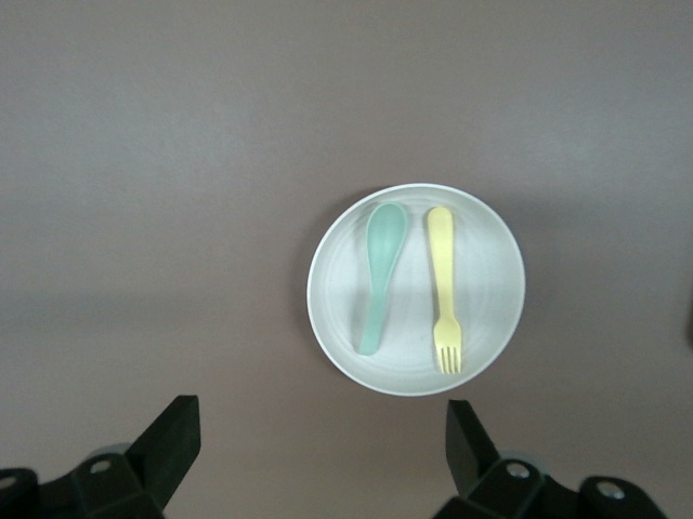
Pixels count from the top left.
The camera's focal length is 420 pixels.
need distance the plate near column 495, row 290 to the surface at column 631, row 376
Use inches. 7.4 inches
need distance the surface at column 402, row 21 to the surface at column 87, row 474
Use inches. 14.9 inches
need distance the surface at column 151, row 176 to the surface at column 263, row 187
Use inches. 3.9 inches
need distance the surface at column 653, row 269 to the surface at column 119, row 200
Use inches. 20.3 inches
